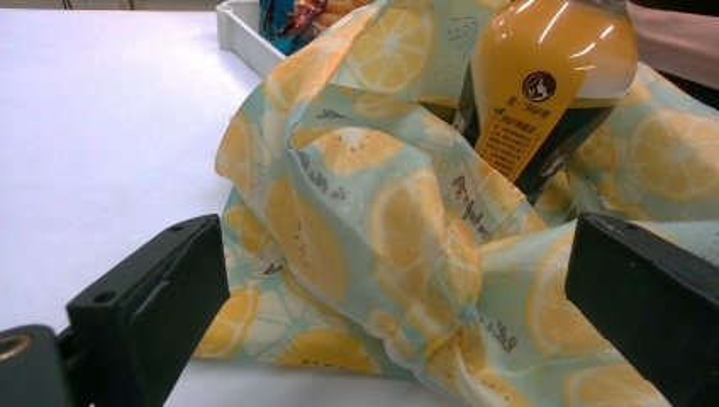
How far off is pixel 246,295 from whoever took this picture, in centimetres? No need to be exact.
16
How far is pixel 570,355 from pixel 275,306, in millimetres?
108
